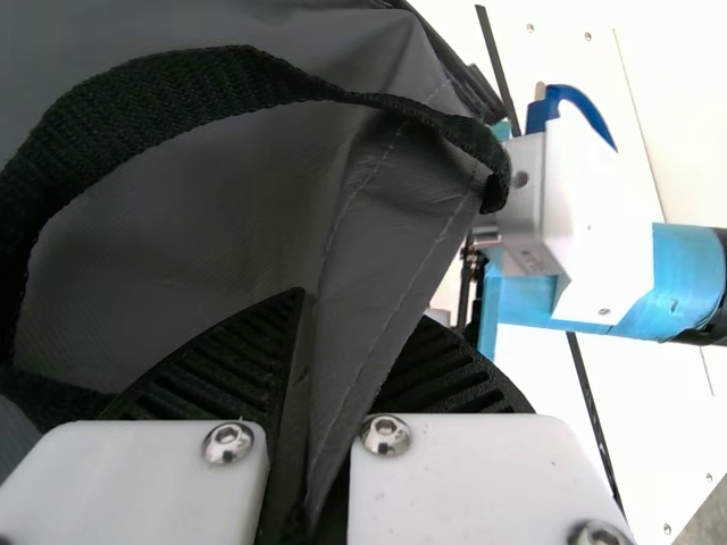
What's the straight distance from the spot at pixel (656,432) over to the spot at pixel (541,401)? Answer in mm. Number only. 232
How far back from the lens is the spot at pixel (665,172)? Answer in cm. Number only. 65.2
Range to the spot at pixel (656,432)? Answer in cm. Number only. 57.0
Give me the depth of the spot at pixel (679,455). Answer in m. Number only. 0.592
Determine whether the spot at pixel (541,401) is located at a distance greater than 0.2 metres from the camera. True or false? True
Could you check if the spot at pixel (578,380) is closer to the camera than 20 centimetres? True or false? False
